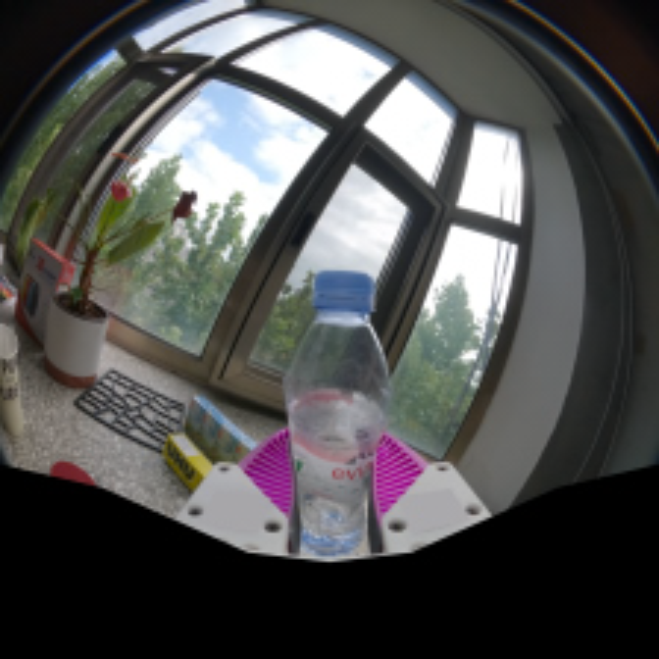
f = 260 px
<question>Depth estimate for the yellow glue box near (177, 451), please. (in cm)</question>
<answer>32.5</answer>
